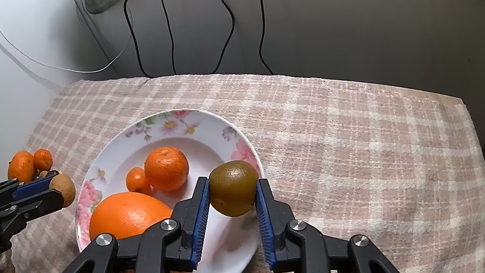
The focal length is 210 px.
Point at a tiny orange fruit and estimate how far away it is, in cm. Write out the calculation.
Location: (166, 165)
Endpoints: (166, 146), (166, 191)
Size in pixels = 191 - 146 = 45 px
True size ≈ 3.7 cm
Depth = focal length * true size / size in pixels = 210 * 3.7 / 45 = 17.3 cm
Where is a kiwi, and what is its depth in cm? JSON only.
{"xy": [233, 181], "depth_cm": 11.4}
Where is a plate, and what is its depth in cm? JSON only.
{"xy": [208, 140], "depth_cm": 18.9}
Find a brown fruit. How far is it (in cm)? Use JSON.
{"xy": [62, 183], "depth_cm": 13.9}
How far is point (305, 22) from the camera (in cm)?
30.8
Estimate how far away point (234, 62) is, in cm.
42.6
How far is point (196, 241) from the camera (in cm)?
7.2
